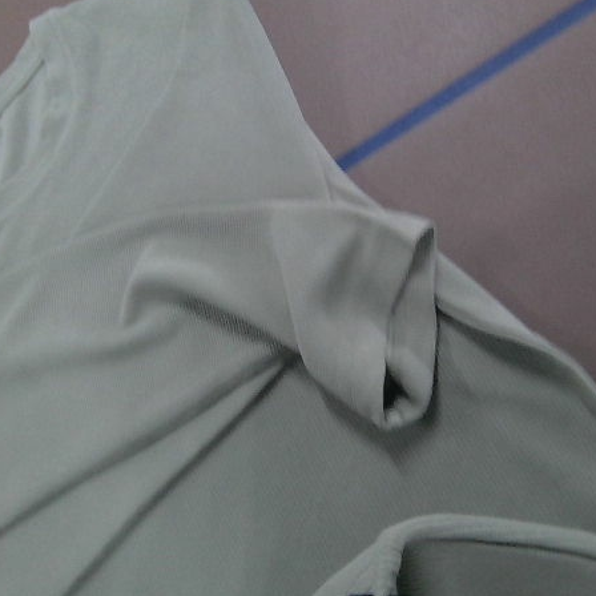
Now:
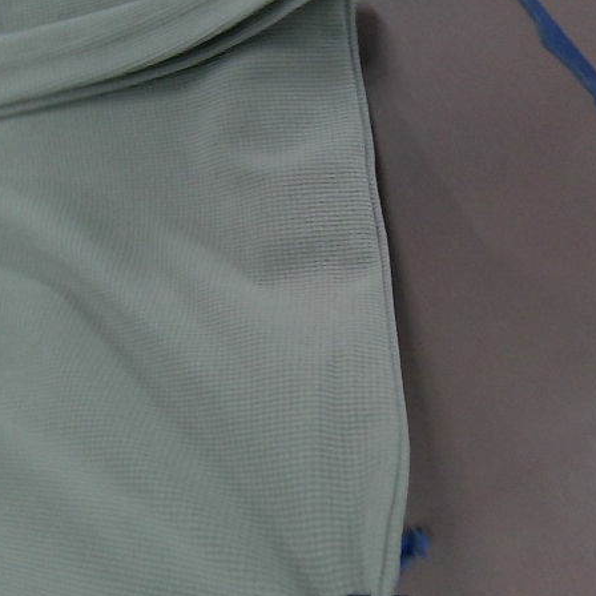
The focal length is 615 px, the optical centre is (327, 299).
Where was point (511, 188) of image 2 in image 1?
out of view
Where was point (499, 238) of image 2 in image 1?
out of view
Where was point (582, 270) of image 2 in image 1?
out of view
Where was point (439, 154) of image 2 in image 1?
out of view
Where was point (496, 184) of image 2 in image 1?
out of view
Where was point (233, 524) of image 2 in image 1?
out of view
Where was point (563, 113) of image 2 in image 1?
out of view
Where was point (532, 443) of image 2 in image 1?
out of view
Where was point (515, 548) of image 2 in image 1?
out of view
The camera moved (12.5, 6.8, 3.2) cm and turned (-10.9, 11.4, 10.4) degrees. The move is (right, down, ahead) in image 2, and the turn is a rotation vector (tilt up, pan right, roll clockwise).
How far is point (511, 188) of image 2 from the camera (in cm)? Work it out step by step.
In image 1: out of view, so can't triangulate
Depth ≈ 25.9 cm
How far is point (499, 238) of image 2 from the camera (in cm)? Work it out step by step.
In image 1: out of view, so can't triangulate
Depth ≈ 26.0 cm
